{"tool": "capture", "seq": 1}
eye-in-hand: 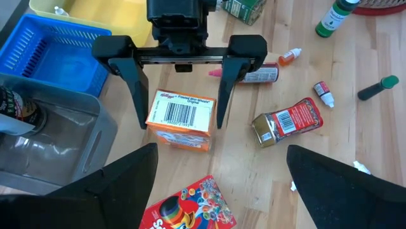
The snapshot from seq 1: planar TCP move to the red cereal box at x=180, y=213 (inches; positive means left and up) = +2, -6
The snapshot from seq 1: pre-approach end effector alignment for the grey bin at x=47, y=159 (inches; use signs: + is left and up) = +10, -5
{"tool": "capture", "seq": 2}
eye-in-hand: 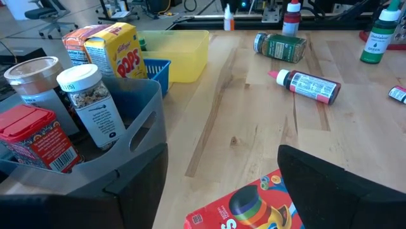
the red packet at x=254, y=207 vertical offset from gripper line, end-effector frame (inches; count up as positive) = -3
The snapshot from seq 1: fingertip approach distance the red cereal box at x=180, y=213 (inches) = 4
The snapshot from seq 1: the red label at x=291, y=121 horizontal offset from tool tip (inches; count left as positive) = -4
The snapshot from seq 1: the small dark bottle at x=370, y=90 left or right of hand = right
